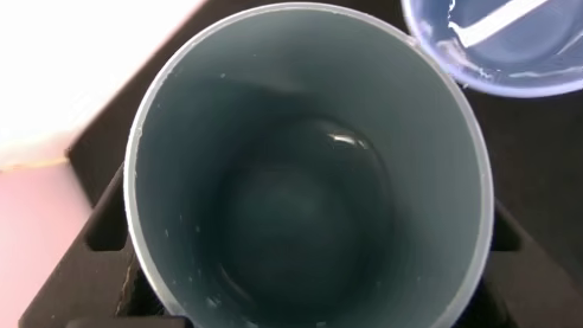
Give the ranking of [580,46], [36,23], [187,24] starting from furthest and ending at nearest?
[187,24] > [36,23] > [580,46]

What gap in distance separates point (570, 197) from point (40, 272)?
407 millimetres

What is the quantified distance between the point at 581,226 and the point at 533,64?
87mm

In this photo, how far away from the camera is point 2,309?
306mm

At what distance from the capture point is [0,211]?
13.10 inches

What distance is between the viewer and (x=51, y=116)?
324 millimetres

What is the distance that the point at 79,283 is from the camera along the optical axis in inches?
2.75

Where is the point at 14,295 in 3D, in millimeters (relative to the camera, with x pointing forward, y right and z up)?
(317, -245, -117)

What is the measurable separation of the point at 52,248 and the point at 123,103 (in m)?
0.159

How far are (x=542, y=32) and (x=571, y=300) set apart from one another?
17.1 cm

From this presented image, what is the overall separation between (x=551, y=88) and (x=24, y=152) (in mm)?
404

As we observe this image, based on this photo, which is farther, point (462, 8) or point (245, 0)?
point (245, 0)

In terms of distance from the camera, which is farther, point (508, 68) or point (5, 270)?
point (5, 270)

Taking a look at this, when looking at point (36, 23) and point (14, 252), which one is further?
point (14, 252)

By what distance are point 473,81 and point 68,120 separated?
1.113ft

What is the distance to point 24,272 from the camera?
32.8 cm

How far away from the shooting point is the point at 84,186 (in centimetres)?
38.6

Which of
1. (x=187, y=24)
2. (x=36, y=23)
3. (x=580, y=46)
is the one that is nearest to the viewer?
(x=580, y=46)

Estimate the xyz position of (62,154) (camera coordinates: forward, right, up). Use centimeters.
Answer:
(38.3, -24.4, 1.0)

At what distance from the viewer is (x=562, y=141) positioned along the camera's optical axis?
0.209 m

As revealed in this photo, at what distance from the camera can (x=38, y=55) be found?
256 mm

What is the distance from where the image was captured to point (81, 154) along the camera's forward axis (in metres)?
0.381

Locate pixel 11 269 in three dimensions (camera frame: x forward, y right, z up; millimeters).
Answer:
(322, -253, -96)
